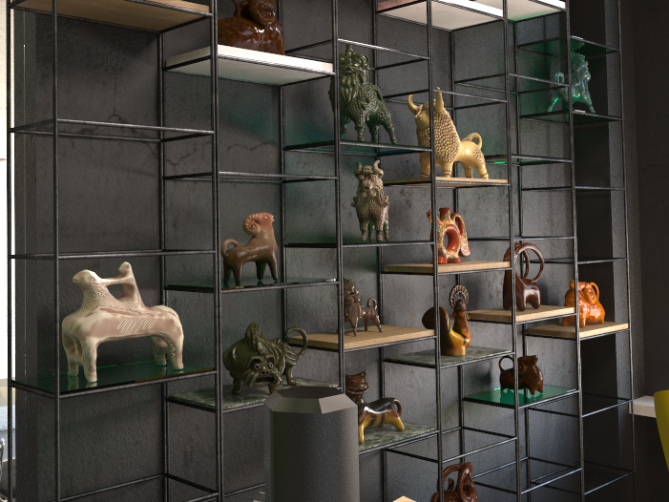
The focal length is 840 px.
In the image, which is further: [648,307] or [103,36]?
[648,307]

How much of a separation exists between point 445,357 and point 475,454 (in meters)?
0.66

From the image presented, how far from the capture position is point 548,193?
416 centimetres

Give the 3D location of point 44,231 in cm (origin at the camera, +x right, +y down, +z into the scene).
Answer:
(-80, -5, 228)

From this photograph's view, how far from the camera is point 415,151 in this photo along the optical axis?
123 inches

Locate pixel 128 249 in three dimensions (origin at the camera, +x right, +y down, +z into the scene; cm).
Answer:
(-61, 0, 247)

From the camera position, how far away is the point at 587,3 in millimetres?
4266

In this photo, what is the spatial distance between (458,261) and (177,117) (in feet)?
4.36

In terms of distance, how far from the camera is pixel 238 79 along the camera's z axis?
2.75 meters

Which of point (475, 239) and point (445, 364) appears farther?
point (475, 239)

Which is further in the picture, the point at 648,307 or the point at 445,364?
the point at 648,307

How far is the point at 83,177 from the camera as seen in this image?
236 cm

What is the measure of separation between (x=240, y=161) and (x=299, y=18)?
596 mm

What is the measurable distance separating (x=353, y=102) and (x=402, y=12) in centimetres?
62

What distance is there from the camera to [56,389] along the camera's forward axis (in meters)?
2.03

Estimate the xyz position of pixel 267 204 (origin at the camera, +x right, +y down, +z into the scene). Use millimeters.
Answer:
(-228, -158, 2864)

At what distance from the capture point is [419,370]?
11.3 feet

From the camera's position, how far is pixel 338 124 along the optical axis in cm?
272

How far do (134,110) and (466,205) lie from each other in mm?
1690

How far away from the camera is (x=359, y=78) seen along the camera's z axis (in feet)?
9.41

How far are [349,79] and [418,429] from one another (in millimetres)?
1256

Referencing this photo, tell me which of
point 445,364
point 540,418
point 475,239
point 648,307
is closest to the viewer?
point 445,364

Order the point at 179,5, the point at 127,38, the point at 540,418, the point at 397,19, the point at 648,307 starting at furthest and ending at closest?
the point at 648,307
the point at 540,418
the point at 397,19
the point at 127,38
the point at 179,5
